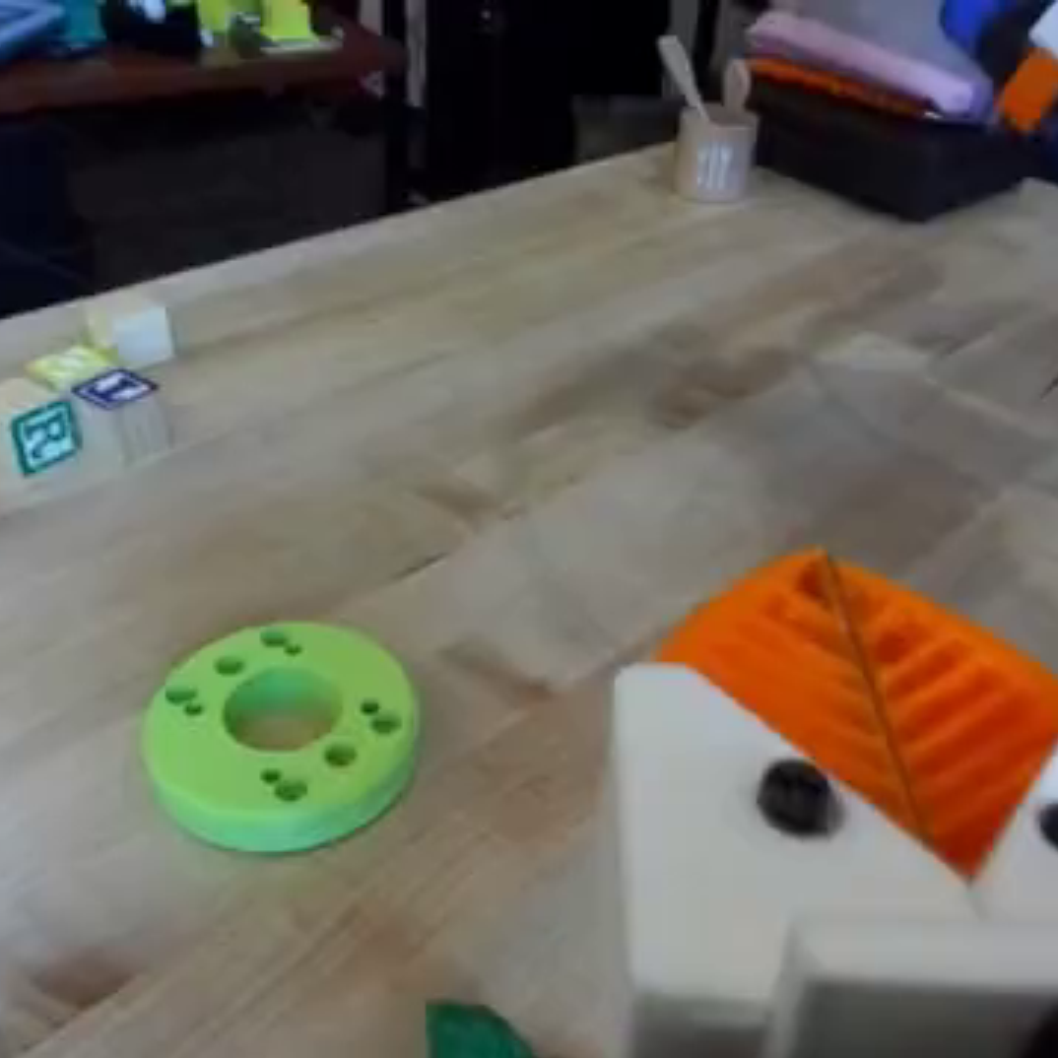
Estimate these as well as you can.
Tell me if the lime-green disc would slide into a 7.8 inches opening without touching the sides.
Answer:
yes
